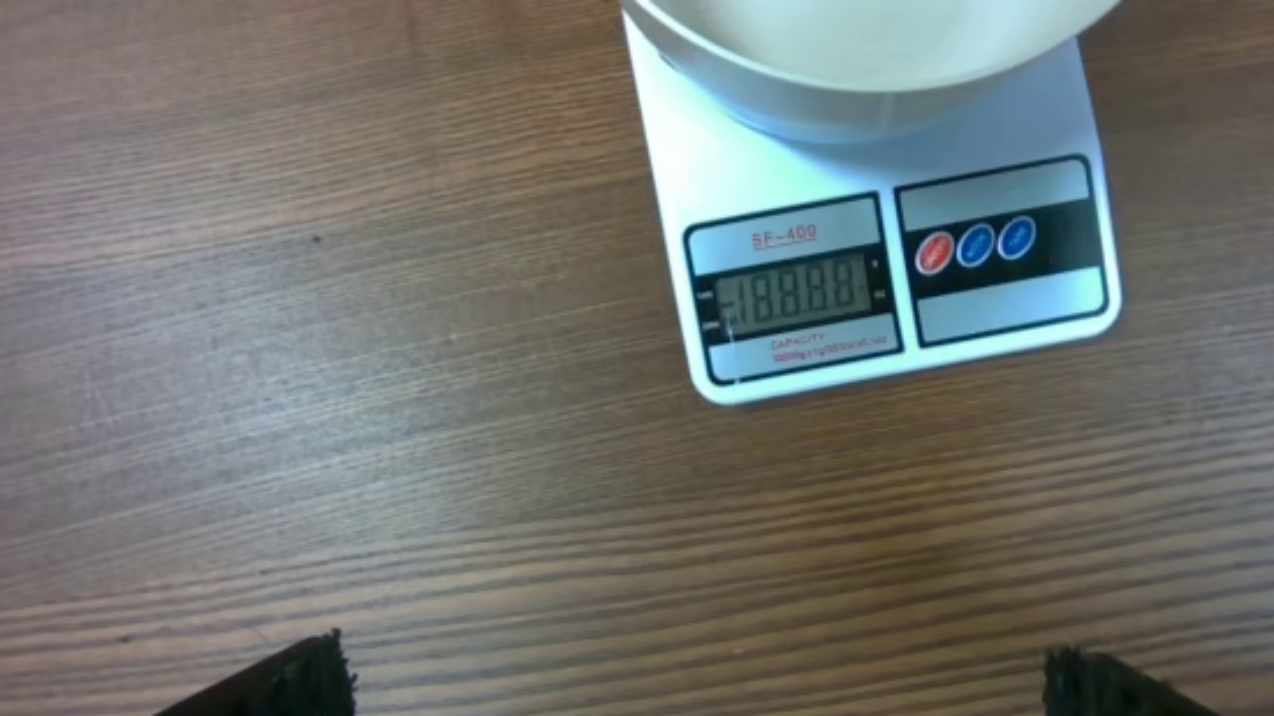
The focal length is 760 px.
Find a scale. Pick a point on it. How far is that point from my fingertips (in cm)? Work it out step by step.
Where the fingertips would meet: pixel (710, 685), depth ≈ 9.5 cm
Scale: pixel (897, 256), depth ≈ 25.7 cm
Forward = object depth − fingertip depth = 25.7 − 9.5 = 16.2 cm
Right of the fingertips ≈ 6.2 cm
Down from the fingertips ≈ -8.9 cm
Straight-line distance = √(forward² + right² + down²) = √(16.2² + 6.2² + (-8.9)²) = 19.5 cm
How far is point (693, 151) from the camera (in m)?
0.257
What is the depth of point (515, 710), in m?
0.272
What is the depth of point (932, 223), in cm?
25.6
